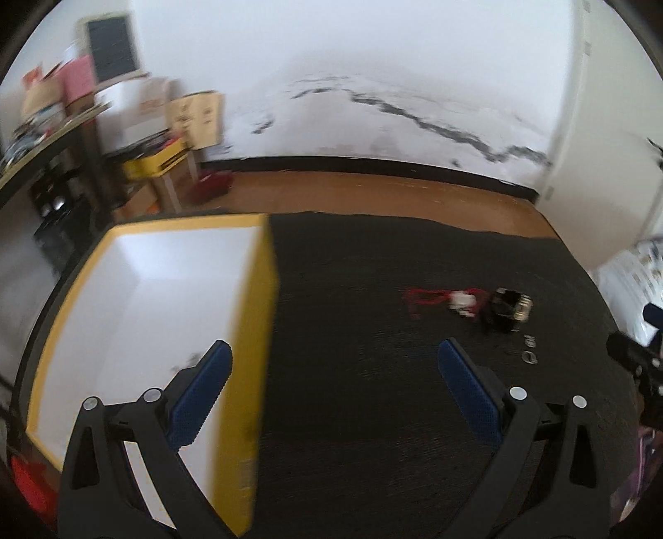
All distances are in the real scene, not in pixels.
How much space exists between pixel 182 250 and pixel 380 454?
13.00 inches

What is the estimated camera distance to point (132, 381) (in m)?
0.218

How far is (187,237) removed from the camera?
27.5 centimetres

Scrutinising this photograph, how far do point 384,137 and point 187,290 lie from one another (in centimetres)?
141.2

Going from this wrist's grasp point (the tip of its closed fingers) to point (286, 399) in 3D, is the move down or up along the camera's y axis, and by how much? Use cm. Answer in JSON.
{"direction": "down", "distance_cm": 9.9}

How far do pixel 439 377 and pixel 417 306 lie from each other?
10.1cm

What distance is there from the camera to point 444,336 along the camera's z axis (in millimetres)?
287

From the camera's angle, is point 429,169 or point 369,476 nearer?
point 369,476

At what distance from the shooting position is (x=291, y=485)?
0.561 feet

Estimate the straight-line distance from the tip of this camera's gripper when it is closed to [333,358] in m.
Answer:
0.152

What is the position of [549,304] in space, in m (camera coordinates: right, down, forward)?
(0.370, 0.061, 0.314)

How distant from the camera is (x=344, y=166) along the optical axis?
1494 mm

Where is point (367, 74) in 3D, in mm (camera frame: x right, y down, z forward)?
(189, -1057, 1082)

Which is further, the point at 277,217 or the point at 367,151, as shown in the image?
the point at 367,151

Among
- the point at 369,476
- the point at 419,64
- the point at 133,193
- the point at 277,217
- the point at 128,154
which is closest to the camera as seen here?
the point at 369,476

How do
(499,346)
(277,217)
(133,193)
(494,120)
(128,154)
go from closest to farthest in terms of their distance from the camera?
1. (499,346)
2. (277,217)
3. (128,154)
4. (133,193)
5. (494,120)

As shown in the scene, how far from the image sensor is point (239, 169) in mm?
1523

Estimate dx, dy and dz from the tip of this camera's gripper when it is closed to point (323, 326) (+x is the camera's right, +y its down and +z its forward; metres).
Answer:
(-0.010, 0.033, 0.166)

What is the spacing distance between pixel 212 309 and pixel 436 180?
159.5 centimetres

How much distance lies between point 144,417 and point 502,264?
0.482 metres

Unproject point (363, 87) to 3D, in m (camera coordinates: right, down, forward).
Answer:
(0.169, -1.000, 1.140)

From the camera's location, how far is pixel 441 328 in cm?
29.4

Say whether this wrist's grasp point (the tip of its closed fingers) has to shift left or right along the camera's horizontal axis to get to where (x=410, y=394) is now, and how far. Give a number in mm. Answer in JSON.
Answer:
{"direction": "right", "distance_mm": 83}

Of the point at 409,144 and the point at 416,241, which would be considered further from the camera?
the point at 409,144

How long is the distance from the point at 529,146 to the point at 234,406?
2.012m

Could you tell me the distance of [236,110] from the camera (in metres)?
1.237

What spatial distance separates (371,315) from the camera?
1.011 feet
